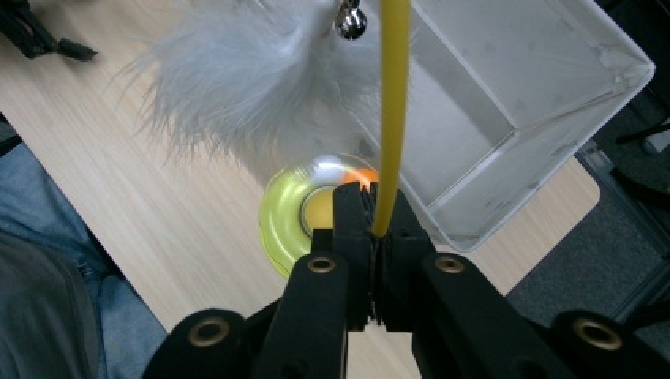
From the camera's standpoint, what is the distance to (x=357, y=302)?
0.279ft

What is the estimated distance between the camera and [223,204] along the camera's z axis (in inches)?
17.76

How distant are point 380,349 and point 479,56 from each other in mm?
432

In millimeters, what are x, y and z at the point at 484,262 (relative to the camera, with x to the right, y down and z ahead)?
(210, 103, 479)

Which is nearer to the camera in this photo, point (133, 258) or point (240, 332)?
point (240, 332)

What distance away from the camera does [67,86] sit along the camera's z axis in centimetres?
45.3

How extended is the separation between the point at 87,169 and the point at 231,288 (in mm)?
240

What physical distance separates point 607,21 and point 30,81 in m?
0.679

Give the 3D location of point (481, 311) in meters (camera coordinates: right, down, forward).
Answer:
(0.025, 0.021, 0.059)

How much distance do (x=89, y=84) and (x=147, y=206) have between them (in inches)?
7.31

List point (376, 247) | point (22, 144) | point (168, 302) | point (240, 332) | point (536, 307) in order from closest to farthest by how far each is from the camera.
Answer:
point (240, 332)
point (376, 247)
point (168, 302)
point (22, 144)
point (536, 307)

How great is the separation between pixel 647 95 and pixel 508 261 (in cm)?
134.3

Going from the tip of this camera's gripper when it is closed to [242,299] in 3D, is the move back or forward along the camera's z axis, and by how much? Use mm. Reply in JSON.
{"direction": "forward", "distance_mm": 323}

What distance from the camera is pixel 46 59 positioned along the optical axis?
1.494 ft

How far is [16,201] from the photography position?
431 millimetres

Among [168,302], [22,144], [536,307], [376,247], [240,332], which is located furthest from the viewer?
[536,307]

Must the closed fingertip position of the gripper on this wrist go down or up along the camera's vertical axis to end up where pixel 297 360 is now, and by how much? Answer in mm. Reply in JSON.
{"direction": "down", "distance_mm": 19}

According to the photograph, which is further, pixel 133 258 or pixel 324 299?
pixel 133 258

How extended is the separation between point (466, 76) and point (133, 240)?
519 millimetres

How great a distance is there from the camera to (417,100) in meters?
0.504

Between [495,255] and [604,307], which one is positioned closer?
[495,255]

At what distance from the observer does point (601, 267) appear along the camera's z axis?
118.4 centimetres

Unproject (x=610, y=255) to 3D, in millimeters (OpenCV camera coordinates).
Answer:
(969, 231, 1195)

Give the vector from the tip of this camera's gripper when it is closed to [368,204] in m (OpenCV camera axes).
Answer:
(0.003, -0.001, 0.003)

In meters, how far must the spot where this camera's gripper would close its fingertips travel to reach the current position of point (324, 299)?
0.051

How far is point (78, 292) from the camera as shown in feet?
1.365

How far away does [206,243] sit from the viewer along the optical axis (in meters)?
0.441
